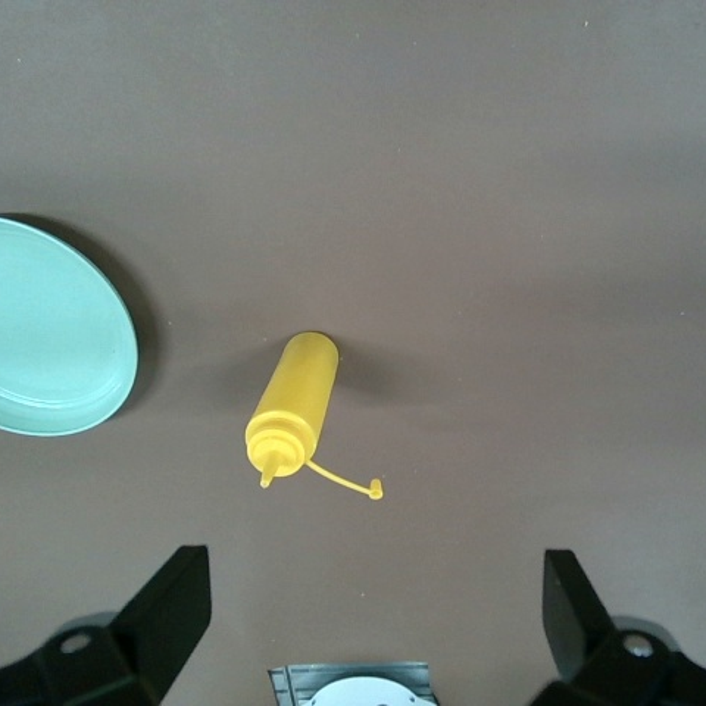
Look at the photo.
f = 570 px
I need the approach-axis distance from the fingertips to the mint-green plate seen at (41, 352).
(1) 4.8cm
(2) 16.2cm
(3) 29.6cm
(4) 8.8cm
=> (3)
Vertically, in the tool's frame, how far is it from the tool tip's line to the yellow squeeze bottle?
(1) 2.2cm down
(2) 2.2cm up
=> (2)
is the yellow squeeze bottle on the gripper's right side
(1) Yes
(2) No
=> (2)
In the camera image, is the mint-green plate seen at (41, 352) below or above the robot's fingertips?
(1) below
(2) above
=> (2)
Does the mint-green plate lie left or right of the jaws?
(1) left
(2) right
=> (1)
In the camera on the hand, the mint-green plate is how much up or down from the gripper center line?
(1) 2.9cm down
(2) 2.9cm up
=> (2)
